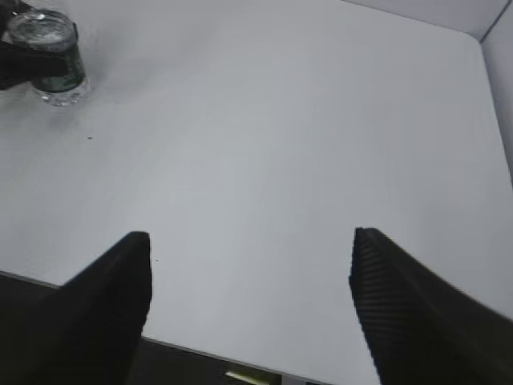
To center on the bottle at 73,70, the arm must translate left.
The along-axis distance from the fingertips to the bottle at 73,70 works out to 13.6 in.
